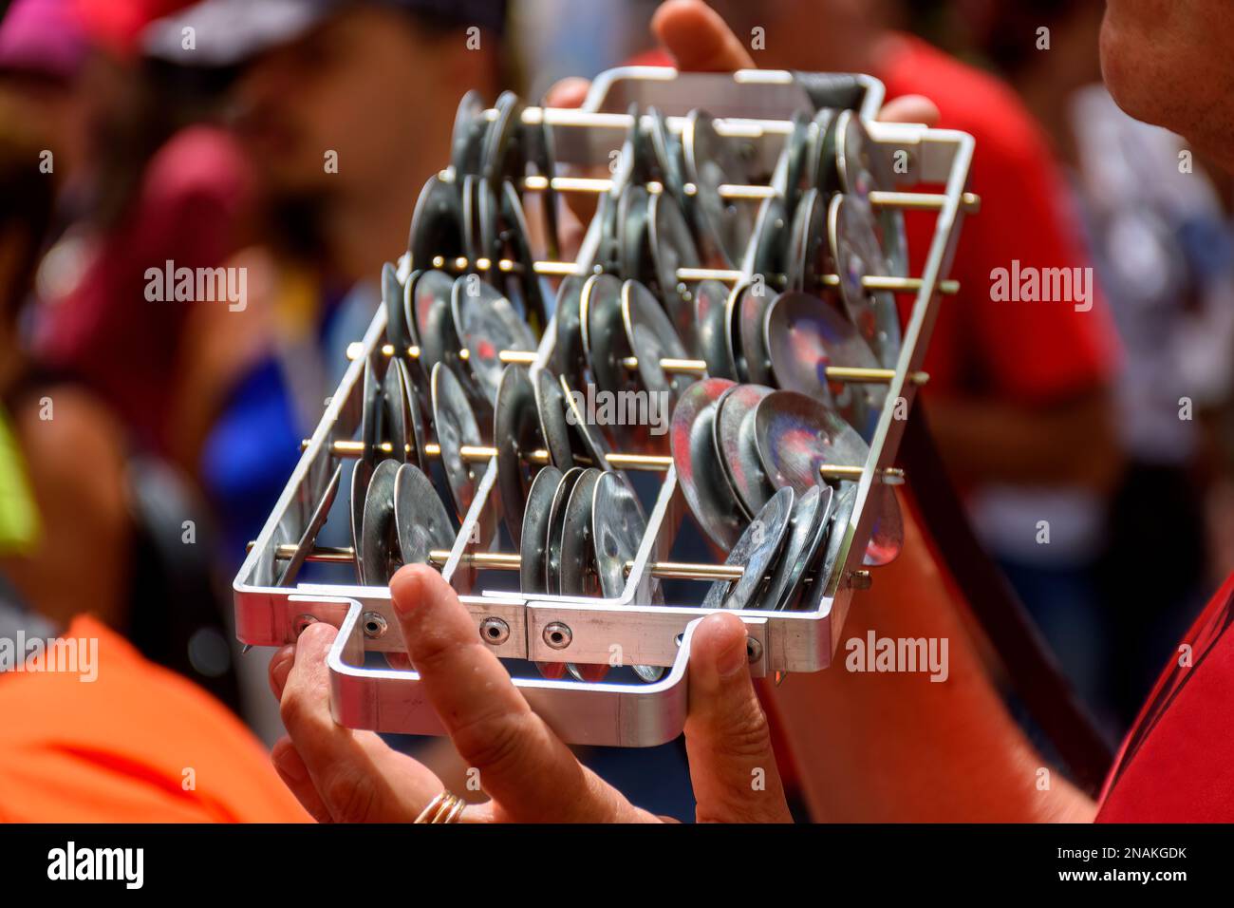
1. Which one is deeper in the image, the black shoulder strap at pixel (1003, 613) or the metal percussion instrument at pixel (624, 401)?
The black shoulder strap
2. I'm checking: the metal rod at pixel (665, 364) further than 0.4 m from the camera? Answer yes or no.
Yes
